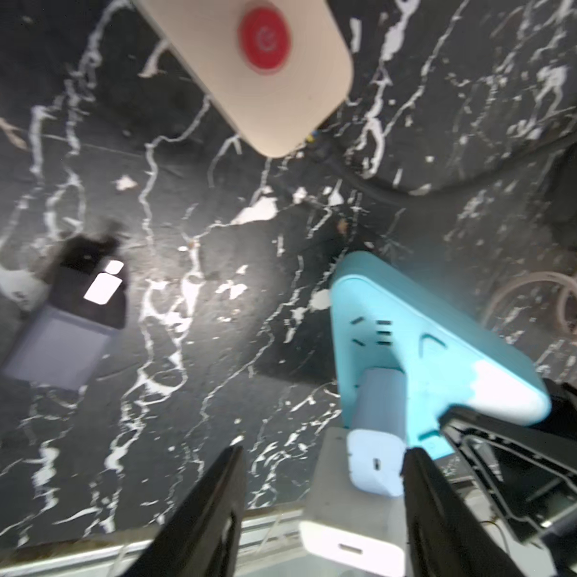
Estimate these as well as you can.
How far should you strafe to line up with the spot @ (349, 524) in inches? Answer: right: 0.4
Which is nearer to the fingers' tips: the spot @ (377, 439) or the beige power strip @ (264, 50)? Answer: spot @ (377, 439)
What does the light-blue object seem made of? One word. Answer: Plastic
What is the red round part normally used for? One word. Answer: Switching
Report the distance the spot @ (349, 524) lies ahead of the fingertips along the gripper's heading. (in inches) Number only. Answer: 1.1
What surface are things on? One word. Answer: Marble
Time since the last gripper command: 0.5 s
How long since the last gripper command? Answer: The last gripper command was 0.5 s ago.
